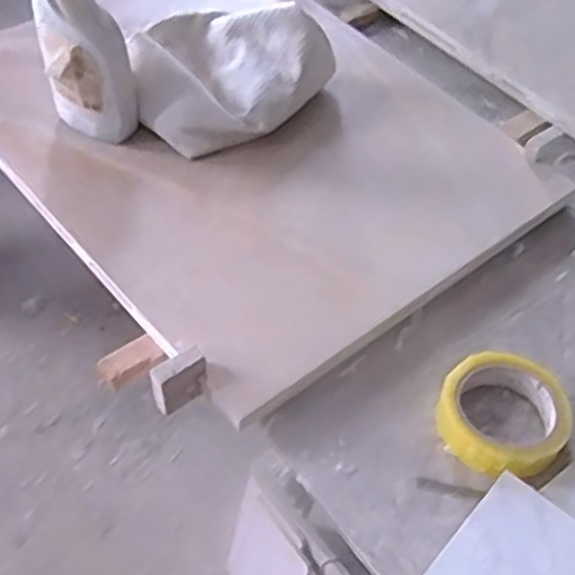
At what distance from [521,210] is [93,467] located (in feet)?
3.534

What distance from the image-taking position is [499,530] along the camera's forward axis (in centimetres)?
54.0

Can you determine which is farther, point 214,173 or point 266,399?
point 214,173

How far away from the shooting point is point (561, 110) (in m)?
0.837

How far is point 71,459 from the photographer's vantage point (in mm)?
1523

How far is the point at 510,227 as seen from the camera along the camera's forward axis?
0.709m

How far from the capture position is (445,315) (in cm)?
68.9

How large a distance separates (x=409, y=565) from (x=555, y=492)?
13.1cm

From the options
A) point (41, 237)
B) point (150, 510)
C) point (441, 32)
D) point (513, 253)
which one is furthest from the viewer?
point (41, 237)

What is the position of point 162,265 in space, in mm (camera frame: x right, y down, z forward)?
(-108, -19, 675)

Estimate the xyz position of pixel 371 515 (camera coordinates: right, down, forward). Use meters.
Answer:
(0.063, 0.171, 0.568)

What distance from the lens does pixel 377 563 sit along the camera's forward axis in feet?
1.797

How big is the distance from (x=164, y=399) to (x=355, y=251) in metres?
0.216

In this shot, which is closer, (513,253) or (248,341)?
(248,341)

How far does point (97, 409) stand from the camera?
158.5 cm

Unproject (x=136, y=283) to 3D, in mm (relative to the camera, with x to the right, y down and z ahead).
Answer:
(-128, -3, 668)

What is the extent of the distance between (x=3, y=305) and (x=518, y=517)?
1.440m

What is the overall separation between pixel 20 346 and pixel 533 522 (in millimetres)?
1364

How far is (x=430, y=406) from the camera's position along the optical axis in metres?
0.629

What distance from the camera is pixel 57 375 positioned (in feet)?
5.386

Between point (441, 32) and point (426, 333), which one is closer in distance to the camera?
point (426, 333)

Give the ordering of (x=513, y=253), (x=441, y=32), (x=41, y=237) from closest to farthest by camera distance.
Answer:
(x=513, y=253), (x=441, y=32), (x=41, y=237)

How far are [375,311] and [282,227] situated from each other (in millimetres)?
127
